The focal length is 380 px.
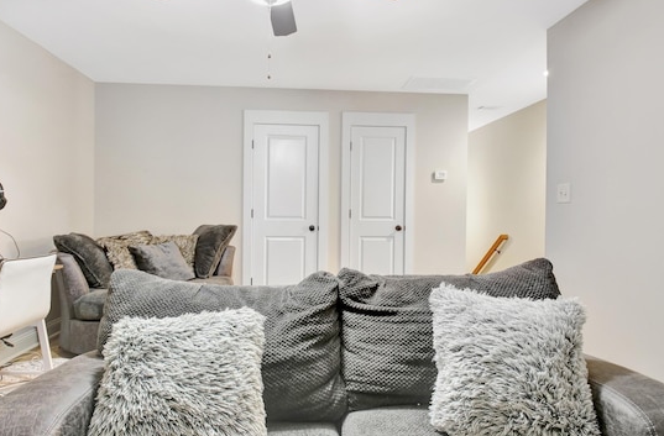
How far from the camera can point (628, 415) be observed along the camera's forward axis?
3.09 ft

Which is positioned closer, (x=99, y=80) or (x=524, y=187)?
(x=99, y=80)

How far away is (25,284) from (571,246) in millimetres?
3308

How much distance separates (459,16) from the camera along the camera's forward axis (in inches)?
104

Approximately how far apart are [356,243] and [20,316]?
2.98 meters

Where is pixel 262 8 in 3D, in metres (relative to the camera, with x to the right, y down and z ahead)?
(-0.46, -1.37, 2.49)

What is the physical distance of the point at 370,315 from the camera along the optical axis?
1.28m

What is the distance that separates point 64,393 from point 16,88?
2.92m

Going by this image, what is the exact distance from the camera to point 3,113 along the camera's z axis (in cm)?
264

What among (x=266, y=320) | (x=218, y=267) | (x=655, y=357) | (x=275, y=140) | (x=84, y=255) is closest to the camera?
(x=266, y=320)

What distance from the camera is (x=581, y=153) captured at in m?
2.53

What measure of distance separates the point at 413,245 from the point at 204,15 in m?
2.95

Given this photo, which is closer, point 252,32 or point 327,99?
point 252,32

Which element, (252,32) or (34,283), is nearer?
(34,283)

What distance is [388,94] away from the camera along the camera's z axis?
4.25m

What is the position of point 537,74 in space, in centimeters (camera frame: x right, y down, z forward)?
(197, -137, 373)

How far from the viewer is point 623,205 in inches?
86.7

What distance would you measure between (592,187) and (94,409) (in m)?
2.80

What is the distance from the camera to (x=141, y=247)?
304 cm

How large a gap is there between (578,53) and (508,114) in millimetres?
2676

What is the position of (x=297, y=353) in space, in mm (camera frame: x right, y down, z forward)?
(-106, 414, 1127)

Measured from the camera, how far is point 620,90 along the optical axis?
224 cm

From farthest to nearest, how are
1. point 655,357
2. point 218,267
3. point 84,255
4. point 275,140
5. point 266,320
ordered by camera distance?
point 275,140 > point 218,267 > point 84,255 > point 655,357 > point 266,320
